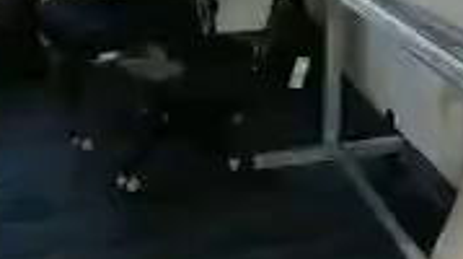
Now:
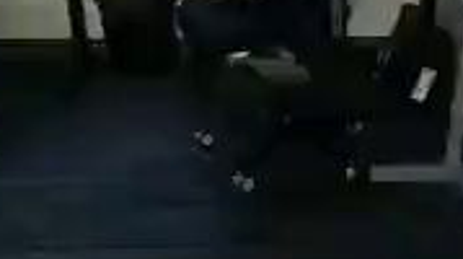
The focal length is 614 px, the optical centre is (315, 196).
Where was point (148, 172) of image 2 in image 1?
[25, 183]
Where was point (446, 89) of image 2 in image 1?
[318, 74]
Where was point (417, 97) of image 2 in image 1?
[295, 85]
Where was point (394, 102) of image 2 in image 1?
[271, 91]
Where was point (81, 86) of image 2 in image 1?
out of view
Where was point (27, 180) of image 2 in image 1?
out of view
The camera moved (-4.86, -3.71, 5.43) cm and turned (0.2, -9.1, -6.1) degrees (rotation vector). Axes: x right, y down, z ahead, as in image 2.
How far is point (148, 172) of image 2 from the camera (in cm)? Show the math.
Same point in image 1: (25, 183)
Lens distortion: small
With the camera's turn undone = (25, 183) rotated by (-0.2, 9.1, 6.1) degrees = (139, 162)
Disparity in y = 162 − 172 = -10 px
Pixels from centre = 162 − 196 = -34 px
Depth = (focal length × move down − pixels from centre × move ahead) / disparity = (614 × (-3.71) − (-34) × 5.43) / (-10) = (-2277.94 − (-184.62)) / (-10) = -2093.32 / (-10) = 209.3 cm
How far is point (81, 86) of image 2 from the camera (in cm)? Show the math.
Same point in image 1: out of view, so can't triangulate
Depth ≈ 274.6 cm
